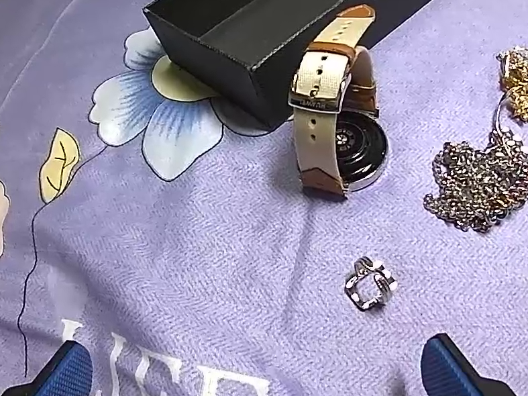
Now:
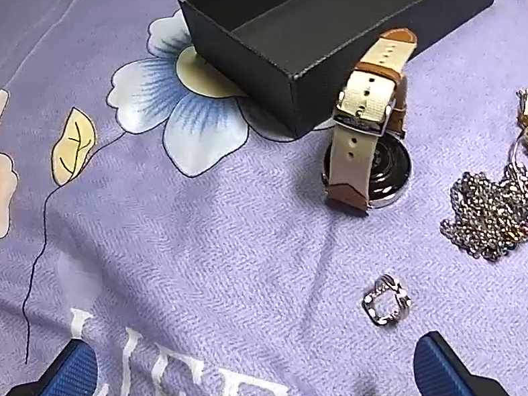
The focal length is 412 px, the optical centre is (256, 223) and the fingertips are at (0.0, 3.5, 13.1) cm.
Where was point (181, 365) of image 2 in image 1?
[160, 365]
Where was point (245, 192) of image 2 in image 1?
[221, 189]
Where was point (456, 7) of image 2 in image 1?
out of view
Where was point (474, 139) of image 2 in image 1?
[454, 109]
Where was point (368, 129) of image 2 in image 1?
[325, 108]
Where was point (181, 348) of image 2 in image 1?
[159, 348]
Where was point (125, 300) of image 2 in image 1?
[108, 306]
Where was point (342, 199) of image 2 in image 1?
[316, 184]
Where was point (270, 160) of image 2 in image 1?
[245, 155]
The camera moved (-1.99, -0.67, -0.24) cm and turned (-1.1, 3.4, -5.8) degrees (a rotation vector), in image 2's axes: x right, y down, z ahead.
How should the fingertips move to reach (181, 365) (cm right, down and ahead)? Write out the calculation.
Same point in image 1: (160, 365)
Lens distortion: significant, but it mostly cancels in the depth
With the camera's turn undone = (160, 365) rotated by (1.1, -3.4, 5.8) degrees = (121, 347)
Parallax in x = 121 - 181 = -60 px
Pixels from centre = 121 - 256 = -135 px
Depth = (focal length * move right - pixels from centre * move ahead) / parallax = (412 * (-1.99) - (-135) * (-0.24)) / (-60) = (-819.88 - 32.4) / (-60) = -852.28 / (-60) = 14.2 cm
Right of the camera: about -2.7 cm
Down from the camera: about 5.1 cm
From the fingertips = (right, down, depth) - fingertips = (-2.7, 5.1, 14.2) - (0.0, 3.5, 13.1) = (-2.7, 1.6, 1.1) cm
Is that point where the fingertips would close? no
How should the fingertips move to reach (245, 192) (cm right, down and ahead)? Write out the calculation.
Same point in image 1: (221, 189)
Lens distortion: small
With the camera's turn undone = (221, 189) rotated by (1.1, -3.4, 5.8) degrees = (200, 176)
Parallax in x = 200 - 245 = -45 px
Pixels from centre = 200 - 256 = -56 px
Depth = (focal length * move right - pixels from centre * move ahead) / parallax = (412 * (-1.99) - (-56) * (-0.24)) / (-45) = (-819.88 - 13.44) / (-45) = -833.32 / (-45) = 18.5 cm
Right of the camera = (x - centre x) * depth / focal length = (245 - 256) * 18.5 / 412 = -0.5 cm
Down from the camera = (y - centre y) * depth / focal length = (192 - 223) * 18.5 / 412 = -1.4 cm
From the fingertips = (right, down, depth) - fingertips = (-0.5, -1.4, 18.5) - (0.0, 3.5, 13.1) = (-0.5, -4.9, 5.4) cm
Is that point where the fingertips would close? no
